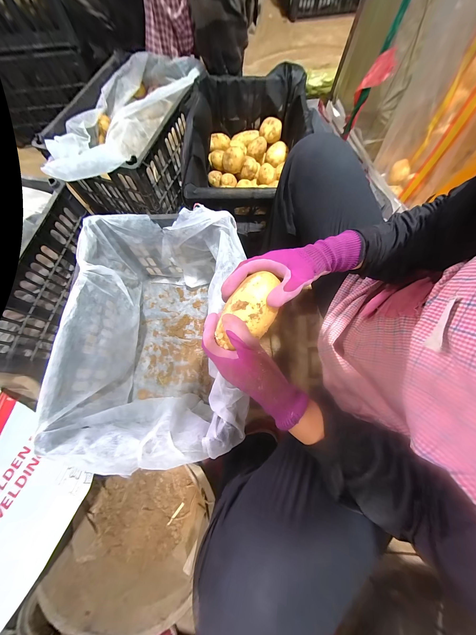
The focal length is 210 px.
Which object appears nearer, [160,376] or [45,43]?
[160,376]

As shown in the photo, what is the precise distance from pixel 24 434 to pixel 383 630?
77.0 centimetres

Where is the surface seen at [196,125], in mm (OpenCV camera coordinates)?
(-111, -513, 550)

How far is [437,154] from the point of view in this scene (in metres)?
0.474

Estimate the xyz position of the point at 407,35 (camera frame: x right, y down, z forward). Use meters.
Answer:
(0.398, -0.661, 0.484)

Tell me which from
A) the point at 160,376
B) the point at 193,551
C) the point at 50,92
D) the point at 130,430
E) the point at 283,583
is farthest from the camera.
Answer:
the point at 50,92

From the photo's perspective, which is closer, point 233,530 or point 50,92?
point 233,530

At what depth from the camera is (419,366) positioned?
8.81 inches

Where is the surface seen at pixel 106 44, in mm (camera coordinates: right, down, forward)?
(-456, -949, 716)

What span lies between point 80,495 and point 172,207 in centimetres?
84.4

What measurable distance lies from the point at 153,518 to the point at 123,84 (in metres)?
1.316

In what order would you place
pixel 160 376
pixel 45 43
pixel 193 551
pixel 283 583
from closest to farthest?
pixel 283 583
pixel 193 551
pixel 160 376
pixel 45 43

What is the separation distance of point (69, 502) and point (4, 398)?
0.328m

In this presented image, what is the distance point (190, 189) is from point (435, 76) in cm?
71.6

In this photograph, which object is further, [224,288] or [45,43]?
[45,43]

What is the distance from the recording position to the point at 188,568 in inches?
16.07

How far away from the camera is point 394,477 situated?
21.4cm

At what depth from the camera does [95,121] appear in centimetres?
64.9

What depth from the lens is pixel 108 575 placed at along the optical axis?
45.2 centimetres

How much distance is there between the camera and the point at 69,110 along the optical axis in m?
0.619

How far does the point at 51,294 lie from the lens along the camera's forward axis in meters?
0.559

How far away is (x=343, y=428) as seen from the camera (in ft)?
0.797

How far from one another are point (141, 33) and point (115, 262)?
0.856m
